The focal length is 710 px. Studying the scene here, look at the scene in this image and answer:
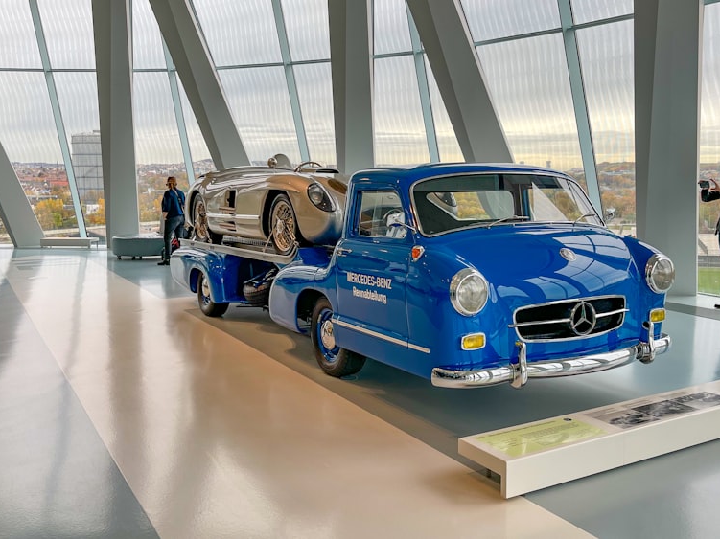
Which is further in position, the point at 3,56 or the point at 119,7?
the point at 3,56

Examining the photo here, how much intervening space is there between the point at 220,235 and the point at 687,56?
5.97 meters

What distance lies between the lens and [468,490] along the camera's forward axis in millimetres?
3618

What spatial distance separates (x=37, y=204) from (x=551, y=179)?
630 inches

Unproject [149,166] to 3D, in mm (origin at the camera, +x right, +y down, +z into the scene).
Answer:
(-5282, -2597, 18029)

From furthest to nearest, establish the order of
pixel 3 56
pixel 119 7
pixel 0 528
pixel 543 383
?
pixel 3 56
pixel 119 7
pixel 543 383
pixel 0 528

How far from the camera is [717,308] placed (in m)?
8.37

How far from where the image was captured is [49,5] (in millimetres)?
16981

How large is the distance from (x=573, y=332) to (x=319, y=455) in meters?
1.75

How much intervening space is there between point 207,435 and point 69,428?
0.94m

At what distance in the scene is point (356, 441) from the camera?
14.2ft

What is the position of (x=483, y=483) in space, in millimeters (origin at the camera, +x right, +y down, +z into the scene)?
(647, 1122, 3703)

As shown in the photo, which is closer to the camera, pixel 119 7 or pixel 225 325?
pixel 225 325

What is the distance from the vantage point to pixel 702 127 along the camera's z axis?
9365mm

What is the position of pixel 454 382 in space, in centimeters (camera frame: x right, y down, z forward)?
(56, 66, 415)

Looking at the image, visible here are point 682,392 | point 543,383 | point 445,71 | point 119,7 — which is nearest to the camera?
point 682,392

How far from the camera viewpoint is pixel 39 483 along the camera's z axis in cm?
380

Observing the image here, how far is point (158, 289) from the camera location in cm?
1075

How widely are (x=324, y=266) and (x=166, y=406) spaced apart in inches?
71.1

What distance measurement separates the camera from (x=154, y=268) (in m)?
13.6

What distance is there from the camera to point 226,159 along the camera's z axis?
15.6 meters

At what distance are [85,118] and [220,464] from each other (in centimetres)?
1582

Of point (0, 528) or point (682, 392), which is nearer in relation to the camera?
point (0, 528)
